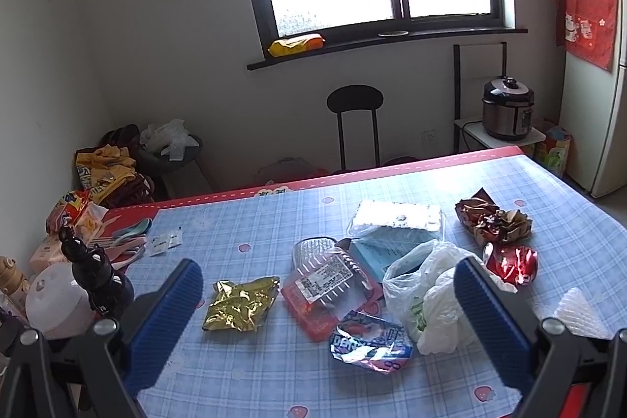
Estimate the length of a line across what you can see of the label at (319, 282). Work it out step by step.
Physical size ≈ 8.3 cm
Edge pixels: (303, 294), (345, 264)
Apparent size = √((345 − 303)² + (294 − 264)²) = 52 px
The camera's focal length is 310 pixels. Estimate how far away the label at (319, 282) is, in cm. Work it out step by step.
Distance from the camera = focal length × physical size ÷ apparent size = 310 × 8.3 ÷ 52 = 49.5 cm
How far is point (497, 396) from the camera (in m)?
0.304
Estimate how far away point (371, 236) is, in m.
0.577
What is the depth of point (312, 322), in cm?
46.7
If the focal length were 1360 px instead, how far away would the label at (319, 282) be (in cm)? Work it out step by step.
Distance from the camera = focal length × physical size ÷ apparent size = 1360 × 8.3 ÷ 52 = 217.1 cm
